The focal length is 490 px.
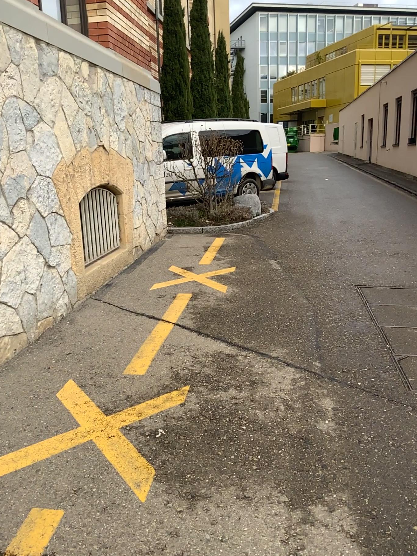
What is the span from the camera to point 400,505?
2058 mm

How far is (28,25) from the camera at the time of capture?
3.57 meters

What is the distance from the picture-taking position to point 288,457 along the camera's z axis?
7.77 feet

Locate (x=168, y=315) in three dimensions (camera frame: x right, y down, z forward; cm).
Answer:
(-35, 33, 429)

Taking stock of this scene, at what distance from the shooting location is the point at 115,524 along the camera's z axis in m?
2.00

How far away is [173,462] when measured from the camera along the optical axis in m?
2.35

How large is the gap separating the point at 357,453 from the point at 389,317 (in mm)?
2040

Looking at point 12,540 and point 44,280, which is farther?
point 44,280

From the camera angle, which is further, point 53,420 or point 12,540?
point 53,420

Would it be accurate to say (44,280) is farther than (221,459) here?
Yes

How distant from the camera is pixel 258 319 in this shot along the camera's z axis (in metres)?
4.19

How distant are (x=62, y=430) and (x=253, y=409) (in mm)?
1046

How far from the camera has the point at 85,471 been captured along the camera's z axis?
7.52 feet

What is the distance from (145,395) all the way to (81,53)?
3.10 meters

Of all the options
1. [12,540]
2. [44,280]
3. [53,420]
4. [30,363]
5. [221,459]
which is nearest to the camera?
[12,540]

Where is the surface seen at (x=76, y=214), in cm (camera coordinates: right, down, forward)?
(-121, -59, 447)

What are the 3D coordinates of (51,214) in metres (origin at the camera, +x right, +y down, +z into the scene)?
(-1.28, -0.52, 3.98)

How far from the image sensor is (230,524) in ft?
6.50

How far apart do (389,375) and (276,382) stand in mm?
755

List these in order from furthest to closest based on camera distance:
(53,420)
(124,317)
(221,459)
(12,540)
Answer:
1. (124,317)
2. (53,420)
3. (221,459)
4. (12,540)

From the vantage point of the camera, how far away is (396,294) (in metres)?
4.73

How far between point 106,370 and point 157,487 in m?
1.22

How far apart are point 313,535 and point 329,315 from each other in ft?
8.27
